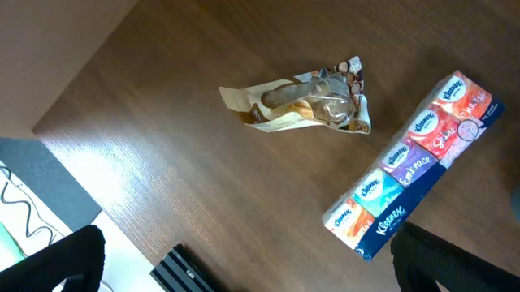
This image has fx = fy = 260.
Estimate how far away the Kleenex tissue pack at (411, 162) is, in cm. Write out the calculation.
Actual span ≈ 26.3 cm
Opposite edges: (342, 240), (479, 87)
Span in pixels = √((479 - 342)² + (240 - 87)²) = 205 px
Depth = focal length · actual span / span in pixels = 260 · 26.3 / 205 = 33.4 cm
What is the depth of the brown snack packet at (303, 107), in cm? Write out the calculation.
Actual span ≈ 17.5 cm
Opposite edges: (243, 121), (363, 94)
Span in pixels = √((363 - 243)² + (121 - 94)²) = 123 px
Depth = focal length · actual span / span in pixels = 260 · 17.5 / 123 = 37.0 cm
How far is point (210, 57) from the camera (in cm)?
44.9
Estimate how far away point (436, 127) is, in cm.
33.2
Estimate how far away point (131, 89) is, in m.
0.467
